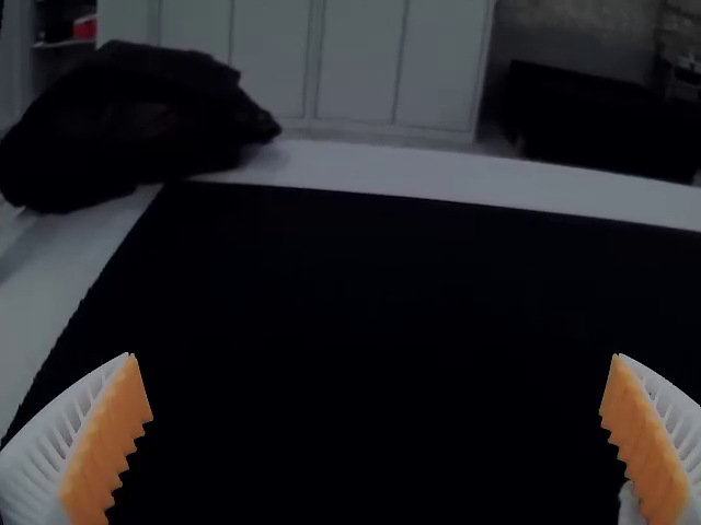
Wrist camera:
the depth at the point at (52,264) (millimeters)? approx. 609mm
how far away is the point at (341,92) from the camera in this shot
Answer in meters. approx. 3.394m
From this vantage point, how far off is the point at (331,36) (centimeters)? approx. 321.2cm
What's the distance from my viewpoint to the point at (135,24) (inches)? approx. 115.4in
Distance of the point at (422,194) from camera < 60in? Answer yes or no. yes
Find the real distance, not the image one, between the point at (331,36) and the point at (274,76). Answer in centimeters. approx. 40.9cm
